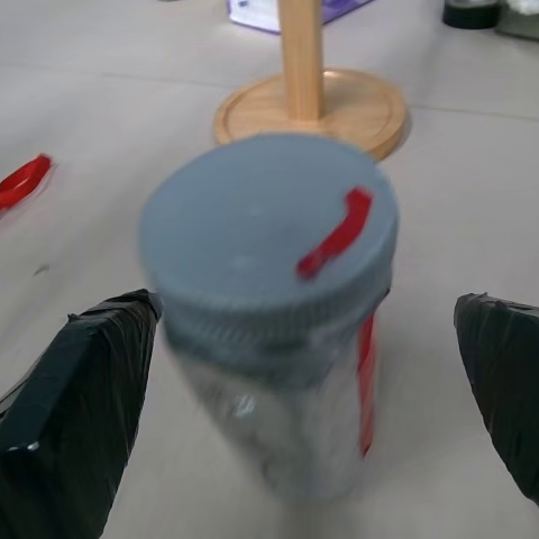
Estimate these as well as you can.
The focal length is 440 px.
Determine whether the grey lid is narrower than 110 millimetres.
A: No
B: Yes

B: Yes

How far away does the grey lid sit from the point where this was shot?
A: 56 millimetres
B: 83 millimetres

B: 83 millimetres

